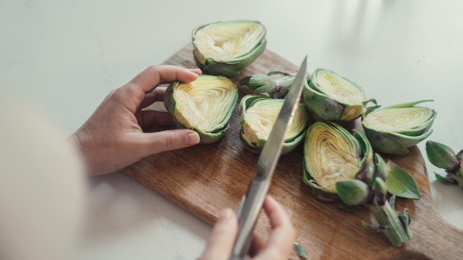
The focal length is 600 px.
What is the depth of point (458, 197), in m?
0.629
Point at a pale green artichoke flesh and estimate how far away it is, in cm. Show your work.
Position in the image: (398, 127)
Endpoints: (367, 134), (435, 117)
Size in the image = √((435 - 367)² + (134 - 117)²) = 70 px
Physical size ≈ 7.2 cm
Depth = focal length × physical size / size in the image = 600 × 7.2 / 70 = 61.7 cm
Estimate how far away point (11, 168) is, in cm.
54.3
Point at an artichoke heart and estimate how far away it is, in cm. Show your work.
Position in the image: (335, 158)
Endpoints: (303, 171), (370, 145)
Size in the image = √((370 - 303)² + (171 - 145)²) = 72 px
Physical size ≈ 7.0 cm
Depth = focal length × physical size / size in the image = 600 × 7.0 / 72 = 58.3 cm
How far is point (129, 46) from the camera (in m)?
0.774
